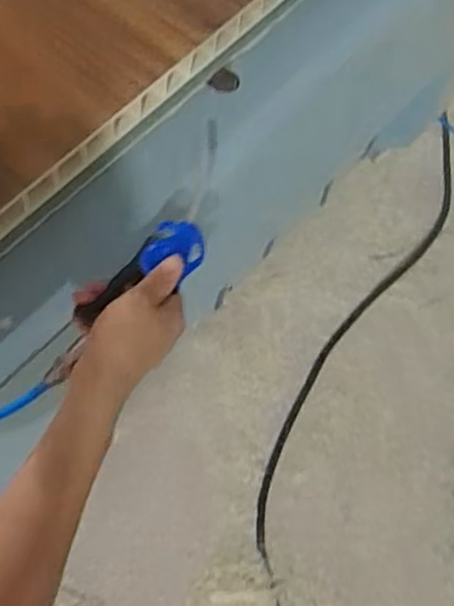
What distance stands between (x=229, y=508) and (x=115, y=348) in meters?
0.920

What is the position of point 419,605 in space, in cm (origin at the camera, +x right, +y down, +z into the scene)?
(35.5, 57.7, 131.1)

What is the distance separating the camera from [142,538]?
4.221 feet

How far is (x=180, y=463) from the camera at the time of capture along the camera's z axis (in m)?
1.358

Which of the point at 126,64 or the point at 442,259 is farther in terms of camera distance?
the point at 442,259

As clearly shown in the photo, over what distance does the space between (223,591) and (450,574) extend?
17.40 inches

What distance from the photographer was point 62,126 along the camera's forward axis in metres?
0.631

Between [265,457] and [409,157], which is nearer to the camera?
[265,457]

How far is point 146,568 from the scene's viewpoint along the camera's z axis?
4.121 feet

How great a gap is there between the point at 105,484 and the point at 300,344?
0.526 meters

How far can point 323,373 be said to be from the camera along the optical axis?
4.790 ft

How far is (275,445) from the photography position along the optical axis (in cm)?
138.4

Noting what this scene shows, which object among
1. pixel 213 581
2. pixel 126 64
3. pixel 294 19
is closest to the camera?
pixel 126 64

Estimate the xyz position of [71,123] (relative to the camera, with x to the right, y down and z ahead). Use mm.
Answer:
(-159, -182, 633)

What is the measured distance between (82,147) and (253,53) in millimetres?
272

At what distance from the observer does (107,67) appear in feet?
2.228

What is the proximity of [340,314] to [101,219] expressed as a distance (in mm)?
958

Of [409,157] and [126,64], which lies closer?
[126,64]

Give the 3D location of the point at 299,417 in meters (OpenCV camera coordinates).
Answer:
(0.144, 0.242, 1.415)

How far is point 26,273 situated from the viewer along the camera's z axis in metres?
0.627

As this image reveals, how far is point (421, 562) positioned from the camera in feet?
4.384

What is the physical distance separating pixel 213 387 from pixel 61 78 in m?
0.865

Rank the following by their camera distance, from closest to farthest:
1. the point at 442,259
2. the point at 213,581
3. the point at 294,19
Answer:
the point at 294,19 → the point at 213,581 → the point at 442,259
